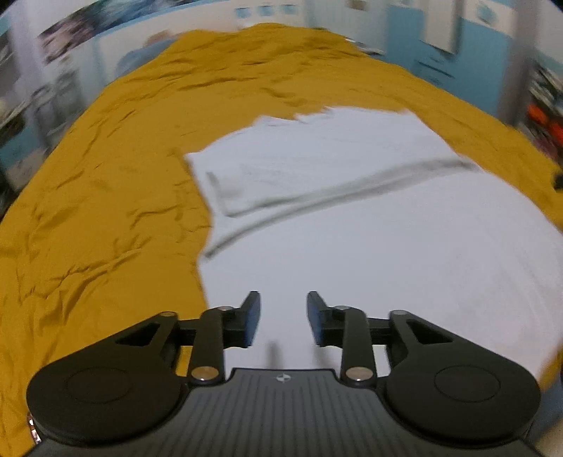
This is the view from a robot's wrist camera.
Distance of the mustard-yellow bedspread at (105, 193) from the lens?
~39.4cm
I'd like to know the distance between the white T-shirt at (352, 218) and pixel (67, 338).
~36.5cm
quick check: pixel (440, 192) or pixel (290, 233) closer to cam?
pixel (290, 233)
Which is farther away in this picture, the white T-shirt at (352, 218) or pixel (351, 283)?
the white T-shirt at (352, 218)
What is the distance between pixel (466, 136) and the mustard-yellow bedspread at (105, 193), measured point to point?
~75.3cm
Distance, pixel (440, 192) to pixel (186, 103)?
~73.4cm
Say the depth of pixel (186, 103).
~70.8cm
What's the camera's distance to pixel (466, 136)?
~45.8cm
